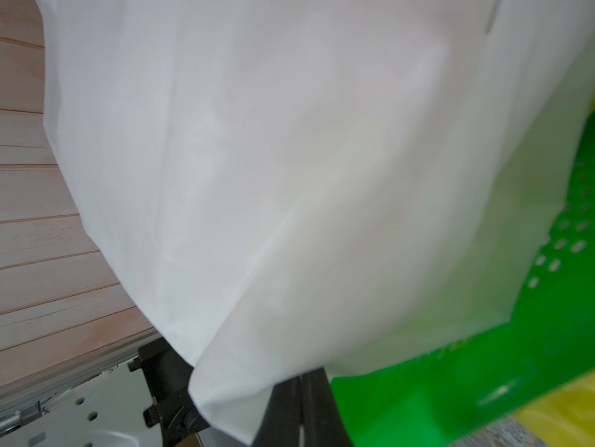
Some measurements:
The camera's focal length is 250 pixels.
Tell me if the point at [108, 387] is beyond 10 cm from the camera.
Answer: Yep.
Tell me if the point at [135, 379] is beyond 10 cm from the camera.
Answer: Yep.
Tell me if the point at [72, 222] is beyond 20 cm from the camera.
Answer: Yep.
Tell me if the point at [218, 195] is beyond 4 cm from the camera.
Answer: Yep.
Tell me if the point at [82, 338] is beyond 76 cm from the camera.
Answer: Nope.
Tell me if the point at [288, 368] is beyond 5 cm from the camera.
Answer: Yep.
